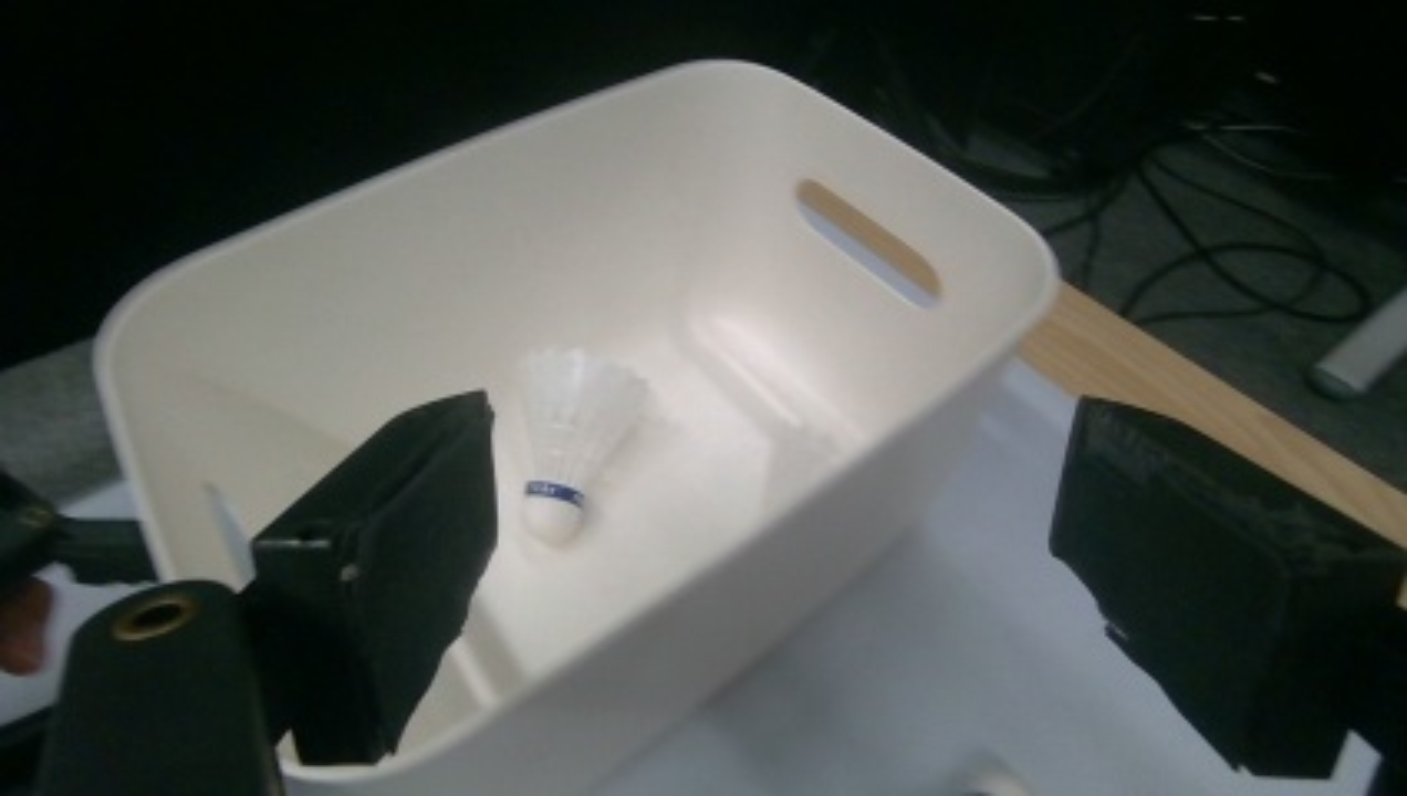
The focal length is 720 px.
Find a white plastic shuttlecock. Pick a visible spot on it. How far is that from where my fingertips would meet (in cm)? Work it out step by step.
Where the fingertips would meet: at (759, 439), depth ≈ 11.2 cm
White plastic shuttlecock: at (582, 393), depth ≈ 35.9 cm
Forward = object depth - fingertip depth = 35.9 - 11.2 = 24.7 cm
Right of the fingertips ≈ -6.8 cm
Down from the fingertips ≈ -0.8 cm
Total distance = √(forward² + right² + down²) = √(24.7² + (-6.8)² + (-0.8)²) = 25.6 cm
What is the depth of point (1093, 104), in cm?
129.4
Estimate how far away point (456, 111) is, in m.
1.211
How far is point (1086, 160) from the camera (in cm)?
148.7
